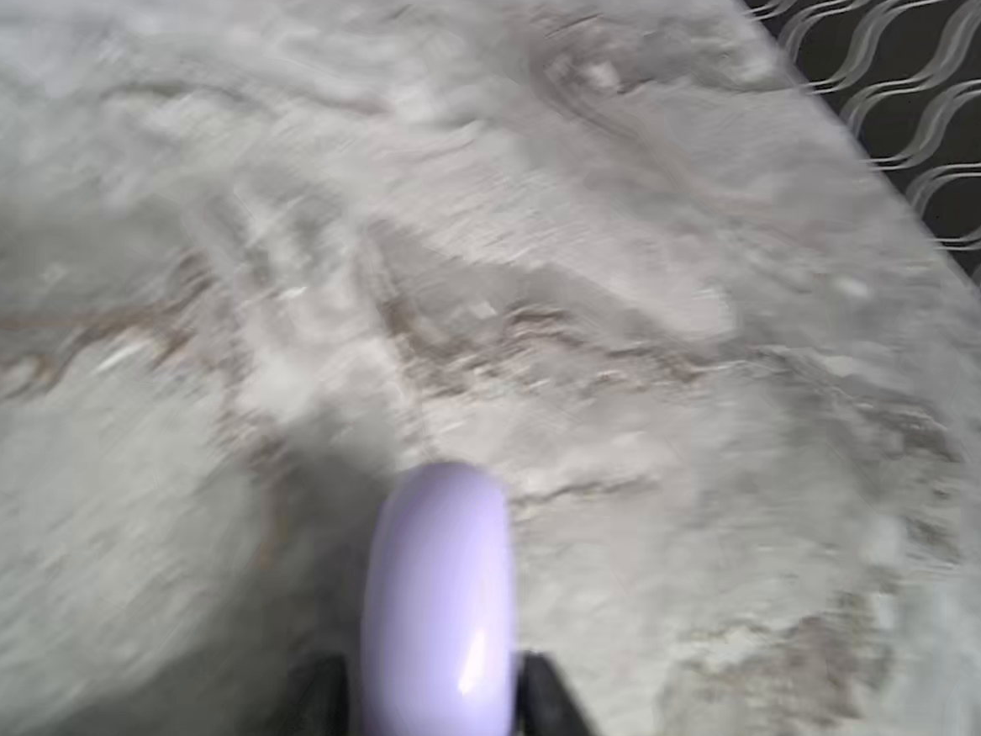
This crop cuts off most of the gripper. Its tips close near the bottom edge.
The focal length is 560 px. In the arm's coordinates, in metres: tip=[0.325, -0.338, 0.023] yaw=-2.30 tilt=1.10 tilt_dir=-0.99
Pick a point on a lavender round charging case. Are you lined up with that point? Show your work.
Lavender round charging case: pixel (436, 649)
Going straight down, the gripper lands at: (430, 695)
Gap right in the image ≈ -0.013 m
Gap up in the image ≈ 0.002 m
Image right, in the arm's axes = (cos(yaw), sin(yaw)) = (cos(-2.30), sin(-2.30)) = (-0.666, -0.746)
Image up, in the arm's axes = (-sin(yaw), cos(yaw)) = (0.746, -0.666)
Move = gap right × image right + gap up × image up = -0.013 × (-0.666, -0.746) + 0.002 × (0.746, -0.666) = (0.010, 0.008) m
Goal = tip + move = (0.325, -0.338) + (0.010, 0.008) = (0.335, -0.330) m
Length of the move = √(0.010² + 0.008²) = 0.013 m
Lined up (within 0.02 m)? 0.013 < 0.02, so yes
